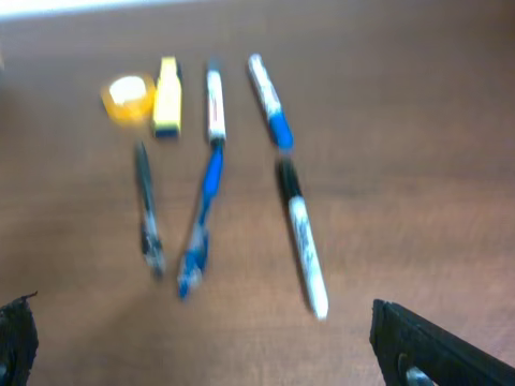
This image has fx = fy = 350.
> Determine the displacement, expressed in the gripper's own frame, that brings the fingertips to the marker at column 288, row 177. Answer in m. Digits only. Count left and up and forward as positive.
[-0.064, -0.036, +0.191]
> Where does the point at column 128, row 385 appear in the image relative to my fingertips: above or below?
below
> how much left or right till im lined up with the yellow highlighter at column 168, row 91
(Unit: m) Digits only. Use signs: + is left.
+0.042
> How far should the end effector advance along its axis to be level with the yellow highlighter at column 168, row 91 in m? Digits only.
0.299
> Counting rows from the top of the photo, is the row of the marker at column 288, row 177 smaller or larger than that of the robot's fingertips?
smaller
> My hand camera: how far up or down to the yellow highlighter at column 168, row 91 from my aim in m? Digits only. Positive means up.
+0.016
